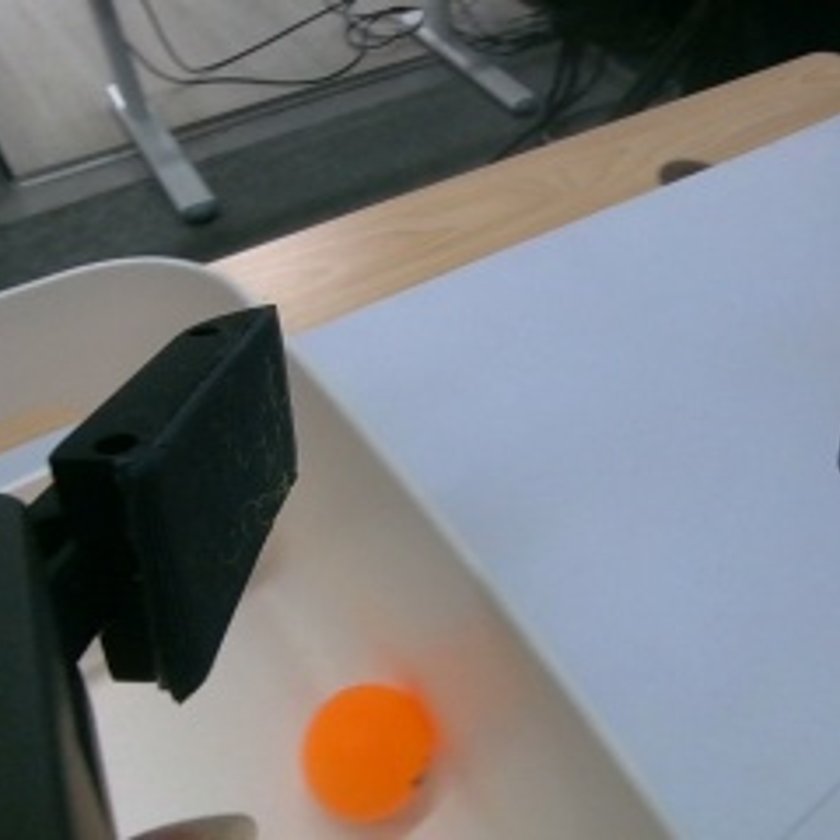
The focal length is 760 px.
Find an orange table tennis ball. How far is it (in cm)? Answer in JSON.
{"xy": [369, 736], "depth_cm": 24.1}
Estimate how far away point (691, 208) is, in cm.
47.3
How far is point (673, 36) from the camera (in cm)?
156.0
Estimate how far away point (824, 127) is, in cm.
54.7
